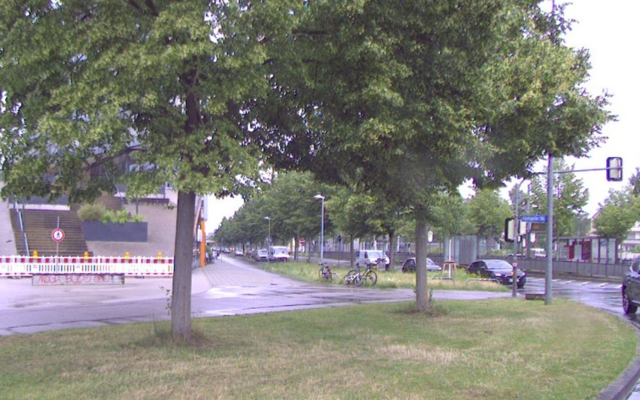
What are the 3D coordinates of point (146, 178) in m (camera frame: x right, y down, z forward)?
(-2.15, -0.27, 7.77)

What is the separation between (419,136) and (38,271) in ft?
81.8

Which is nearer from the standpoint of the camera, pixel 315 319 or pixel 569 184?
pixel 315 319

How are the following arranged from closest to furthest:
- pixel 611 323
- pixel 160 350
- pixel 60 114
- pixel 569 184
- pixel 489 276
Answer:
pixel 60 114 → pixel 160 350 → pixel 611 323 → pixel 489 276 → pixel 569 184

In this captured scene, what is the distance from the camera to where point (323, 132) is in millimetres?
9569

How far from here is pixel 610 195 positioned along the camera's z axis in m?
62.0

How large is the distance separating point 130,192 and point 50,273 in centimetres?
2046

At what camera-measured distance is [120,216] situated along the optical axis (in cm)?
3792

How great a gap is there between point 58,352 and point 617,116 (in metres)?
13.6

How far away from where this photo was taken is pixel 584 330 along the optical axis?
13.1 m

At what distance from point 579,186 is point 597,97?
1349 inches

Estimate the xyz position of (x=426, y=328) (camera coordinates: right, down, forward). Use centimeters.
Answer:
(219, 263, 1405)

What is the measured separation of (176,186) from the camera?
7465 millimetres

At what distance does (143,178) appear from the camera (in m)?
7.74

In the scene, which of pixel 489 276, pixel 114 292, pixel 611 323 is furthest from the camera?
pixel 489 276

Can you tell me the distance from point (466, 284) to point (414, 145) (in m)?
21.4

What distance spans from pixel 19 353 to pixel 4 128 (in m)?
3.22

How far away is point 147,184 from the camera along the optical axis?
7.64m

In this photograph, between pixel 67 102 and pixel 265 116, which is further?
pixel 265 116

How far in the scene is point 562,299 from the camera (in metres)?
23.4

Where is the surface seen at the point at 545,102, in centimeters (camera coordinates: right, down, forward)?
(437, -184, 1404)

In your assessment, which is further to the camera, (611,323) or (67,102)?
(611,323)

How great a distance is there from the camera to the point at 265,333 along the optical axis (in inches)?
479
